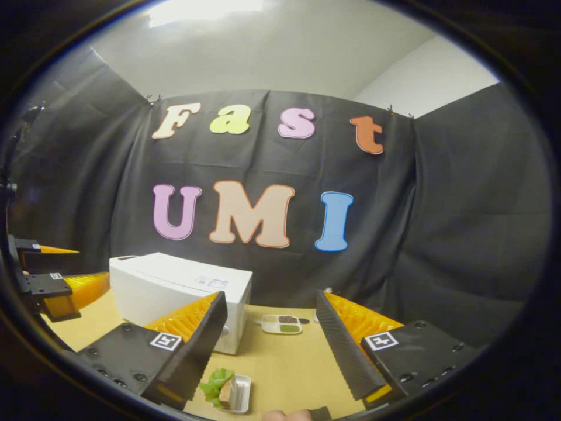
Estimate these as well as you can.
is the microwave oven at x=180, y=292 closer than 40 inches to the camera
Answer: Yes
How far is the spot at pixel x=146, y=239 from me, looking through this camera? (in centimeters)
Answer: 79.9
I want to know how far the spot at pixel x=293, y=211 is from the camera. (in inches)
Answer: 32.3
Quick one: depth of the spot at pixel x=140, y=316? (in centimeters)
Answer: 36.1
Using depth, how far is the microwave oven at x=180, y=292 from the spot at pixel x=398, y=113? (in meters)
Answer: 1.431
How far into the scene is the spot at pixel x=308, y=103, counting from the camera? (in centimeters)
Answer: 86.4
